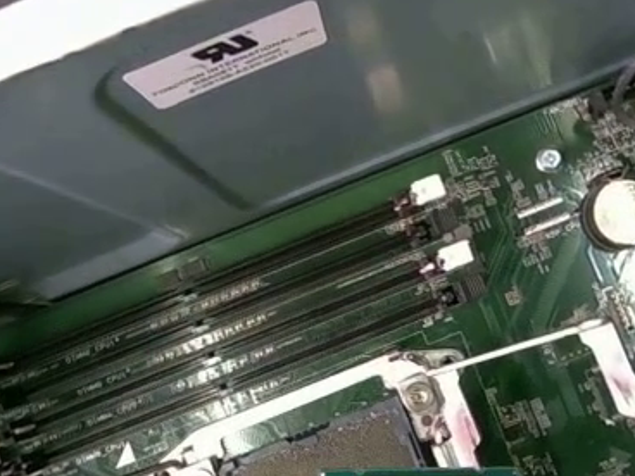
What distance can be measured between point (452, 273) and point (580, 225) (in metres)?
0.042

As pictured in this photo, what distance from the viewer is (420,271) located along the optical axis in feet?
0.666

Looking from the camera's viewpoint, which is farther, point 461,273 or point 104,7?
point 461,273

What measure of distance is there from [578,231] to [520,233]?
1.8cm

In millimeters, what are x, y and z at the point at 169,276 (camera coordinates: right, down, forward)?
(-45, 12, 216)

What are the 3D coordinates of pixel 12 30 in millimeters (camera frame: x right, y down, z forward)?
(-29, -20, 67)

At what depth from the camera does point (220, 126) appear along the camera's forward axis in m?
0.133

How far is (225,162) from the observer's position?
156 millimetres

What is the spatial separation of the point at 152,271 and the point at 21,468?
0.224 ft

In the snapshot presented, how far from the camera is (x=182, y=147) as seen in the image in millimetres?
136

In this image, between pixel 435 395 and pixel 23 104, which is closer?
pixel 23 104

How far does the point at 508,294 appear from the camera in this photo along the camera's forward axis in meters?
0.204

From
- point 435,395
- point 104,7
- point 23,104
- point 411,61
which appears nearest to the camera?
point 104,7

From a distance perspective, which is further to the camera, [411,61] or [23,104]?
[411,61]

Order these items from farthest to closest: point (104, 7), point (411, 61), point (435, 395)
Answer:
point (435, 395), point (411, 61), point (104, 7)

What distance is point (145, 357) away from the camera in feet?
0.702

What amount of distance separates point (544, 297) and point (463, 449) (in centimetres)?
5.2

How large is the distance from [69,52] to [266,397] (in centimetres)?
15.6

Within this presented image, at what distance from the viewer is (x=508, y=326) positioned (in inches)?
8.01

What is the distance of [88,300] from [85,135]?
0.375 ft

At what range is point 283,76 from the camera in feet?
0.397

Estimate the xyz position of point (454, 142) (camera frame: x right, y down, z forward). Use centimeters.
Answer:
(4.3, -3.0, 21.1)

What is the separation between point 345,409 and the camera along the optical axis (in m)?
0.205
